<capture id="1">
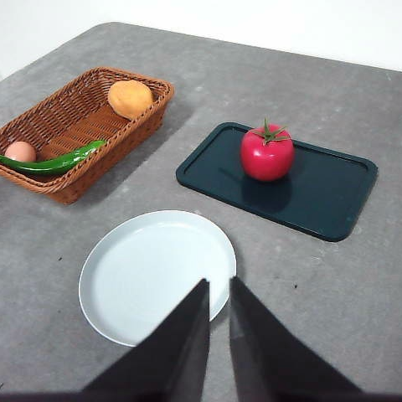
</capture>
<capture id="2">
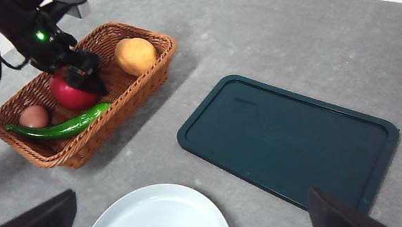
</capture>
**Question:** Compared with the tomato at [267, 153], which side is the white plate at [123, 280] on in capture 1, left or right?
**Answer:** left

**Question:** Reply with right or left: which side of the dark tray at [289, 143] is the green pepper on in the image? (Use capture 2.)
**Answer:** left

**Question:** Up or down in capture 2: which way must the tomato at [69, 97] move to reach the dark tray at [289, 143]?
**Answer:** down

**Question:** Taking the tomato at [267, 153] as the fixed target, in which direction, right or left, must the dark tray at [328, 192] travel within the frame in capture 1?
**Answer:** left

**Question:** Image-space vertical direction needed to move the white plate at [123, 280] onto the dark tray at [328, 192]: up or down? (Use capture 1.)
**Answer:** up

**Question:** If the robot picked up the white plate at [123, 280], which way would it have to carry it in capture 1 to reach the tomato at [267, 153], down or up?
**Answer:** up

